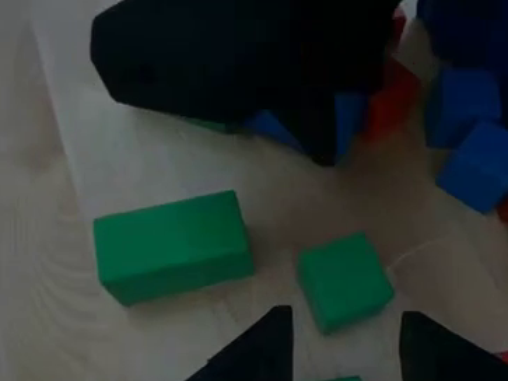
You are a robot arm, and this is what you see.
Of the small green cube @ <342, 282> or the longer green brick @ <174, 245>, which one would someone be wrong to call the one on the right in this photo?
the longer green brick
In a mirror-image copy of this photo, is the small green cube @ <342, 282> to the left or right of the longer green brick @ <174, 245>?
left
